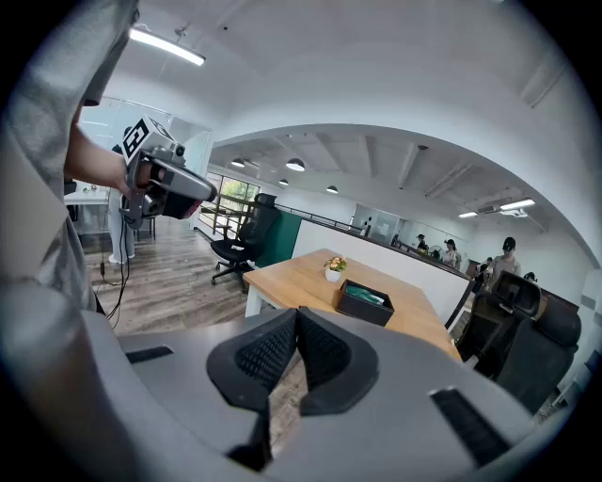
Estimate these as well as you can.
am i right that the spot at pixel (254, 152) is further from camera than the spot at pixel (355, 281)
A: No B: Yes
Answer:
B
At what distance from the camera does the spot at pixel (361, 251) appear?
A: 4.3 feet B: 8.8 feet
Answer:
A
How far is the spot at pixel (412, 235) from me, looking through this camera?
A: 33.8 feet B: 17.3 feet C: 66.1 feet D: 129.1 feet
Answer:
B
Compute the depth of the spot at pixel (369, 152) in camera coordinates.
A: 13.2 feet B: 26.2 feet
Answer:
A
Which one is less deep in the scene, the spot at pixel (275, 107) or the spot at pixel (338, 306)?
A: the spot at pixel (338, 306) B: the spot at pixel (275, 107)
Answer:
A
